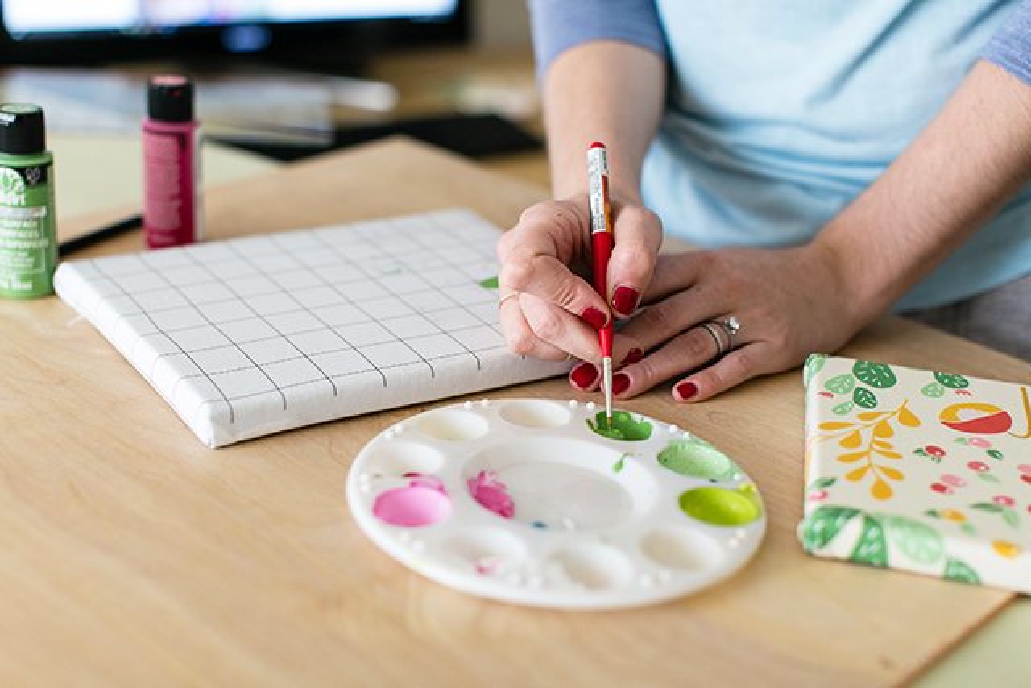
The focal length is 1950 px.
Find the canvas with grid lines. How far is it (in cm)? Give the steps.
Location: (306, 321)
Opposite edges: (60, 297), (567, 364)
Size in pixels = √((567 - 60)² + (364 - 297)²) = 511 px
Actual size ≈ 25.2 cm
Distance = focal length × actual size / size in pixels = 1950 × 25.2 / 511 = 96.2 cm
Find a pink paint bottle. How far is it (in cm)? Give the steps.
Location: (171, 163)
Opposite edges: (169, 74), (173, 245)
Size in pixels = √((173 - 169)² + (245 - 74)²) = 171 px
Actual size ≈ 9.3 cm
Distance = focal length × actual size / size in pixels = 1950 × 9.3 / 171 = 106.1 cm
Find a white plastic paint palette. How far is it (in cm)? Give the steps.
Location: (556, 503)
Opposite edges: (350, 484), (762, 526)
Size in pixels = √((762 - 350)² + (526 - 484)²) = 414 px
Actual size ≈ 17.5 cm
Distance = focal length × actual size / size in pixels = 1950 × 17.5 / 414 = 82.4 cm
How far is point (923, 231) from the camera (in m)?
1.024
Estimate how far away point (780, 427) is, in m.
0.913
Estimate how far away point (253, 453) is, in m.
0.865
